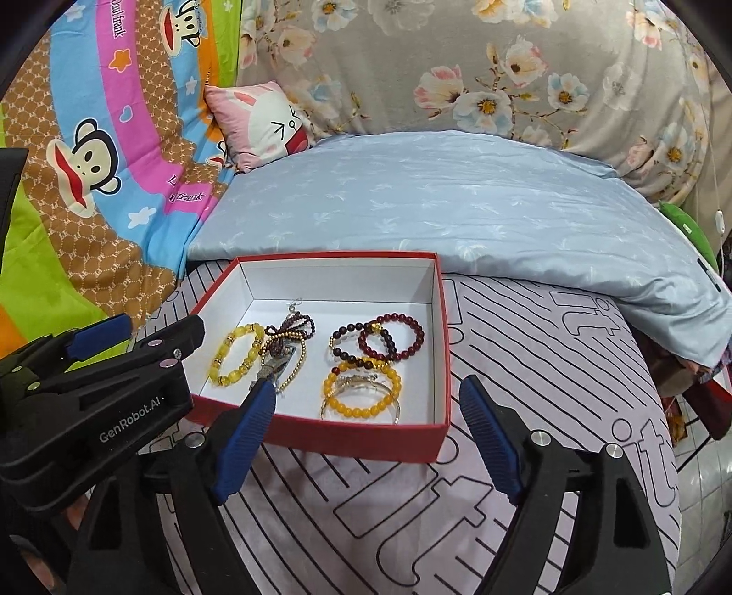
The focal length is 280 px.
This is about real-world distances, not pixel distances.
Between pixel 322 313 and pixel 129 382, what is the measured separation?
25.5 centimetres

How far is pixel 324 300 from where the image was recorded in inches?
13.07

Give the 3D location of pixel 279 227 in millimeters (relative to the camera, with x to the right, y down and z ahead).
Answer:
(-134, -108, 419)

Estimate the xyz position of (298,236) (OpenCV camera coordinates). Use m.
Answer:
(-0.097, -0.088, 0.392)

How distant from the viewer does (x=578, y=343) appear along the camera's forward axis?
0.791 feet

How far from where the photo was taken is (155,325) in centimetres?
32.4

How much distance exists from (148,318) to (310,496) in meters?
0.35

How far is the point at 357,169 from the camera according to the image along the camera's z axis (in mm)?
645

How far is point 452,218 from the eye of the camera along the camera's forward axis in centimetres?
40.3

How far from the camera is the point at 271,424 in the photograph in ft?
0.54

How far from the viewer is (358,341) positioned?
275 mm

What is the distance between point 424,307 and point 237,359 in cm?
20.9

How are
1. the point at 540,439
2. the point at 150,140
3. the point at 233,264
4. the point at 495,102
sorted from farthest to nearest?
the point at 495,102 > the point at 150,140 > the point at 233,264 > the point at 540,439

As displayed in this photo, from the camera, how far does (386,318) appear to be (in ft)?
0.97

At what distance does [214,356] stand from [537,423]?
0.32m

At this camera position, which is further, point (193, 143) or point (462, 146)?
point (462, 146)

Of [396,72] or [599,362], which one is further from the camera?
[396,72]

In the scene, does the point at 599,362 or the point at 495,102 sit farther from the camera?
the point at 495,102

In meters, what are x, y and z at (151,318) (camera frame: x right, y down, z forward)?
(-0.322, 0.028, 0.338)

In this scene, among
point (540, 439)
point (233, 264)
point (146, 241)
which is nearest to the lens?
point (540, 439)

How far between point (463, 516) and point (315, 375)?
175 mm

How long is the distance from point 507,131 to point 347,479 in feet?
3.71

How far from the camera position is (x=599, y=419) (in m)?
0.17
